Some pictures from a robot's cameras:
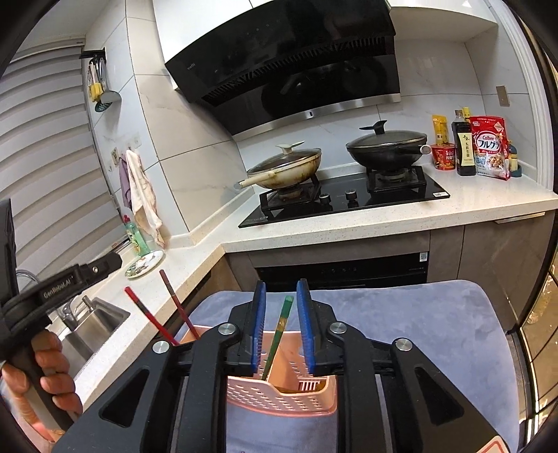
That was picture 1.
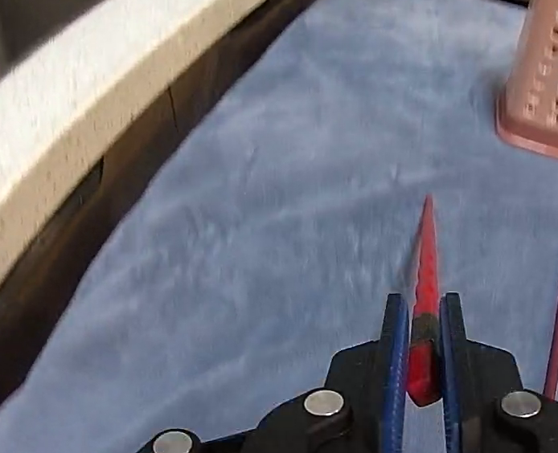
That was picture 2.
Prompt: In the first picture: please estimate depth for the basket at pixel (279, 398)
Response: Maybe 0.197 m.

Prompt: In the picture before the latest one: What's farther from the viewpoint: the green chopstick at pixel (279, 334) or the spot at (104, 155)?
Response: The spot at (104, 155), it's more distant.

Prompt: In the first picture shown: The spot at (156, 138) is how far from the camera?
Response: Around 0.654 m.

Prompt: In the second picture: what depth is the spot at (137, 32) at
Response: Looks like 0.375 m.

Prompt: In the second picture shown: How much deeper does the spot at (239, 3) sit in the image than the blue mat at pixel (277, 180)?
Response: 0.105 m farther.

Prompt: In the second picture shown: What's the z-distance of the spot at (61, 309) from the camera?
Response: That's 0.340 m.

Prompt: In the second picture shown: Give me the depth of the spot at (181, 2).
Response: Close to 0.405 m.

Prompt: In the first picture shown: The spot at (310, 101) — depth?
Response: I'd estimate 0.849 m.

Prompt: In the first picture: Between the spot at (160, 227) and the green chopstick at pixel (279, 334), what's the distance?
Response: It's about 0.815 m.

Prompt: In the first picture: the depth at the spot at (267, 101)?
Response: Approximately 0.870 m.

